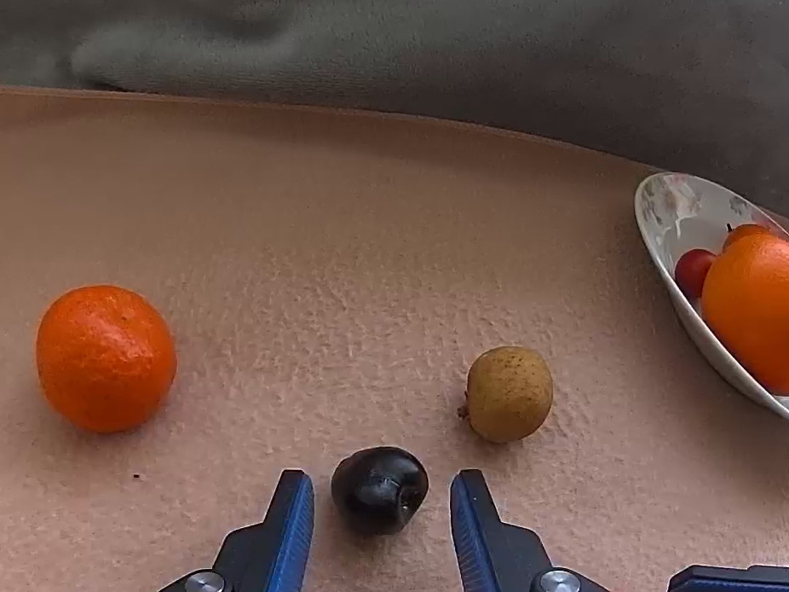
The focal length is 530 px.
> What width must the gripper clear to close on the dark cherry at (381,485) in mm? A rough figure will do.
24 mm
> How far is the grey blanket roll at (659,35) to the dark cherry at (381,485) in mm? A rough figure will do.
244 mm
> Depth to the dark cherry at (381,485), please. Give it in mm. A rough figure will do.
125 mm
